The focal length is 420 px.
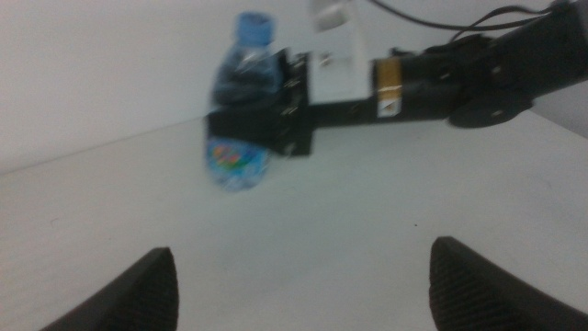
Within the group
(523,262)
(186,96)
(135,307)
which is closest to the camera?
(135,307)

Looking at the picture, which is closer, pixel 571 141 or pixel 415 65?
pixel 415 65

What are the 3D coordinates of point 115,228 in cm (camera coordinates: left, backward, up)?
(20.7, -48.5, -7.3)

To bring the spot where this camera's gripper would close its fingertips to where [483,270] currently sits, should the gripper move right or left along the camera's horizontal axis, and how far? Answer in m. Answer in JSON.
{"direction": "right", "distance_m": 0.039}

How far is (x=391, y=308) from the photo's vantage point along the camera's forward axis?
1.329 ft

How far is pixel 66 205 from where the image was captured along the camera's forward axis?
0.513 metres

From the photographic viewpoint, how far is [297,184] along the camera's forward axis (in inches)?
21.99

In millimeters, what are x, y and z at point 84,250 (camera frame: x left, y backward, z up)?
(228, -457, -93)

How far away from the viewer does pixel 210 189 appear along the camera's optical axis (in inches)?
21.46

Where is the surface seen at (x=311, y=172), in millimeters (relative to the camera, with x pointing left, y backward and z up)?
(-26, -580, -10)

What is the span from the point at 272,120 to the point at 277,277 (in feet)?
0.596

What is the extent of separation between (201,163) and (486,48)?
39.5 centimetres

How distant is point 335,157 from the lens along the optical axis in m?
0.610

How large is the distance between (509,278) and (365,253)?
0.378m

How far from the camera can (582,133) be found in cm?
79.8

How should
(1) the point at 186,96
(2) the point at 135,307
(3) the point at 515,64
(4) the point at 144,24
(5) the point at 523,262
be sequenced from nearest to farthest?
1. (2) the point at 135,307
2. (3) the point at 515,64
3. (5) the point at 523,262
4. (4) the point at 144,24
5. (1) the point at 186,96

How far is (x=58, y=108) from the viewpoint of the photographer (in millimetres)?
533

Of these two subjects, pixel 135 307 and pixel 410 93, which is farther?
pixel 410 93

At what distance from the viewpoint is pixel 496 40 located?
1.077 ft

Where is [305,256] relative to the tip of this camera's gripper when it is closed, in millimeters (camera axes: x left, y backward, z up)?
(-9, -336, -69)

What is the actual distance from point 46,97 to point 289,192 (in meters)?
0.326

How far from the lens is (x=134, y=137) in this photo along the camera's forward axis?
0.632m

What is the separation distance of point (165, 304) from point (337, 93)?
0.827 feet

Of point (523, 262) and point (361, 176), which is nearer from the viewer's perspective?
point (523, 262)

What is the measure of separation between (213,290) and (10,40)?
35.8 centimetres

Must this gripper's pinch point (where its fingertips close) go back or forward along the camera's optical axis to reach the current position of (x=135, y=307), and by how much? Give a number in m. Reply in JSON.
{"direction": "back", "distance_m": 0.030}

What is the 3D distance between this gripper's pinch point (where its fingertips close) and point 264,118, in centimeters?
22.5
